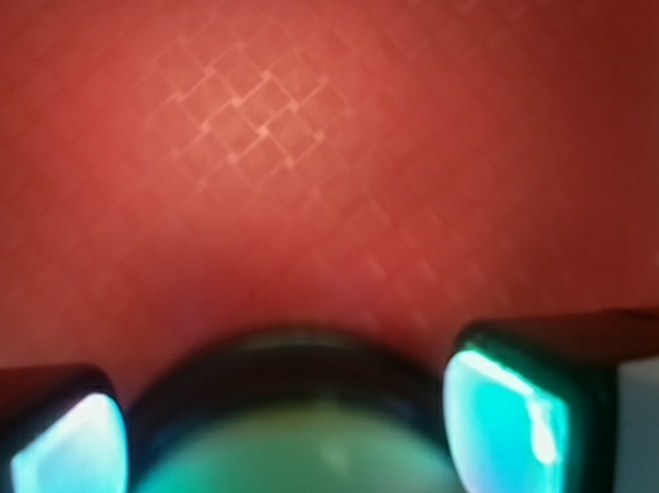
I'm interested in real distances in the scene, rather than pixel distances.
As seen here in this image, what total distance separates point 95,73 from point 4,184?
0.112 feet

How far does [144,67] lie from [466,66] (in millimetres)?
79

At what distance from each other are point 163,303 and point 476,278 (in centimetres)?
7.5

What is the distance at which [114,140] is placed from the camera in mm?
94

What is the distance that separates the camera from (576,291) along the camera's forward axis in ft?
0.35

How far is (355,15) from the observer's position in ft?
0.33

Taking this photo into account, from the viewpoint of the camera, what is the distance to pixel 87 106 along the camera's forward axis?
3.63 inches

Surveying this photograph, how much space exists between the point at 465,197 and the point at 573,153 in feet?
0.10

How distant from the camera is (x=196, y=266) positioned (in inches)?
3.80

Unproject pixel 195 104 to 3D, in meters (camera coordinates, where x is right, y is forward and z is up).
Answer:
(-0.032, 0.097, 0.035)

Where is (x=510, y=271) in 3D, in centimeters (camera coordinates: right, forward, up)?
(4.4, 10.5, -0.6)

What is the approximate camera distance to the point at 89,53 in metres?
0.09

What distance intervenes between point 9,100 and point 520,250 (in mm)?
129

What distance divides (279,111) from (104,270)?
0.187ft

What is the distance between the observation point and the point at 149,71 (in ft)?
0.31

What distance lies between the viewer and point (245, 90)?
0.10 metres

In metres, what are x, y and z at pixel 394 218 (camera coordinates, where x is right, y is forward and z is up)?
(0.016, 0.102, 0.007)

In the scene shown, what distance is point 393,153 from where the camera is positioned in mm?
103
